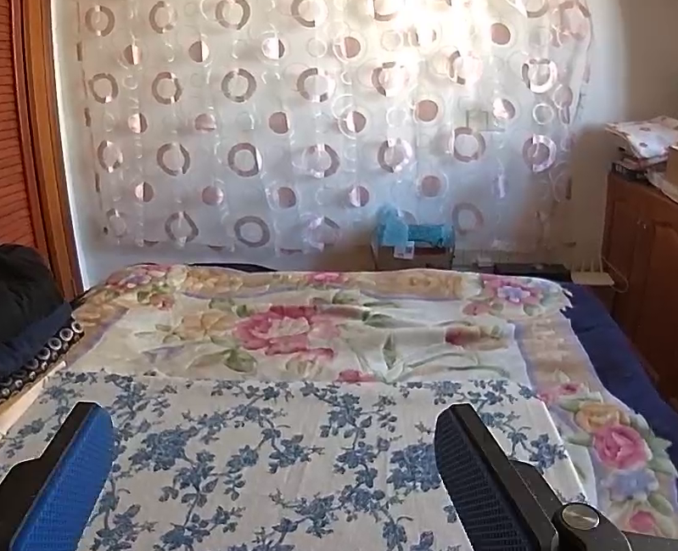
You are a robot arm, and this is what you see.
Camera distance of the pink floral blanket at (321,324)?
approximately 124.8cm
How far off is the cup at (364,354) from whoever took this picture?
The camera can't see the cup from here.
